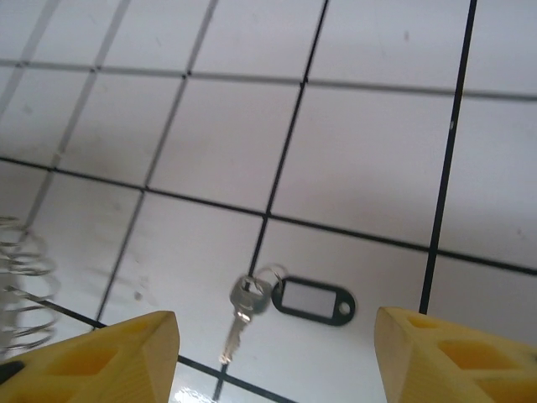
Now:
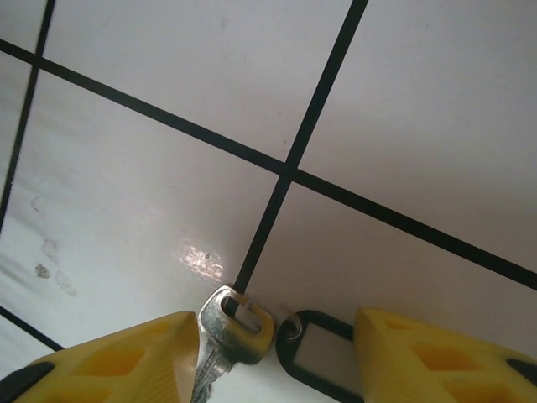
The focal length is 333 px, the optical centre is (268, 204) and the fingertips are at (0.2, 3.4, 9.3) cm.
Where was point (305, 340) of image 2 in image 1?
[286, 291]
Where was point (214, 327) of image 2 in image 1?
[238, 300]
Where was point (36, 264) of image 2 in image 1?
[134, 292]
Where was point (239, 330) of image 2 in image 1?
[252, 297]
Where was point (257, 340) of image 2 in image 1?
[262, 300]
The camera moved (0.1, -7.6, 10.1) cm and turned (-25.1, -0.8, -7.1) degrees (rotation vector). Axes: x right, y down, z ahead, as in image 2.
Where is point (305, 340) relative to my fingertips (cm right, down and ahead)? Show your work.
In image 1: (286, 291)
Lens distortion: small
Corrected for the turn = (286, 291) rotated by (25.1, 0.8, 7.1) degrees = (289, 145)
Disparity in y = 145 - 340 = -195 px
Pixels from centre = 145 - 204 = -59 px
Depth = (focal length × move down - pixels from centre × move ahead) / disparity = (333 × (-7.6) - (-59) × 10.1) / (-195) = (-2530.8 - (-595.9)) / (-195) = -1934.9 / (-195) = 9.9 cm
Right of the camera = (x - centre x) × depth / focal length = (305 - 268) × 9.9 / 333 = 1.1 cm
Down from the camera = (y - centre y) × depth / focal length = (340 - 204) × 9.9 / 333 = 4.0 cm
Offset = (right, down, depth) - fingertips = (1.1, 4.0, 9.9) - (0.2, 3.4, 9.3) = (0.9, 0.6, 0.6) cm
Is that point where the fingertips would close? yes
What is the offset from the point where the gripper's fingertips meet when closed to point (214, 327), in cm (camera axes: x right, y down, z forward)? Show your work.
In image 1: (238, 300)
Lens distortion: small
Corrected for the turn = (238, 300) rotated by (25.1, 0.8, 7.1) degrees = (241, 147)
Disparity in y = 147 - 327 = -180 px
Pixels from centre = 147 - 204 = -57 px
Depth = (focal length × move down - pixels from centre × move ahead) / disparity = (333 × (-7.6) - (-57) × 10.1) / (-180) = (-2530.8 - (-575.7)) / (-180) = -1955.1 / (-180) = 10.9 cm
Right of the camera = (x - centre x) × depth / focal length = (214 - 268) × 10.9 / 333 = -1.8 cm
Down from the camera = (y - centre y) × depth / focal length = (327 - 204) × 10.9 / 333 = 4.0 cm
Offset = (right, down, depth) - fingertips = (-1.8, 4.0, 10.9) - (0.2, 3.4, 9.3) = (-2.0, 0.6, 1.6) cm
Is that point where the fingertips would close? maybe
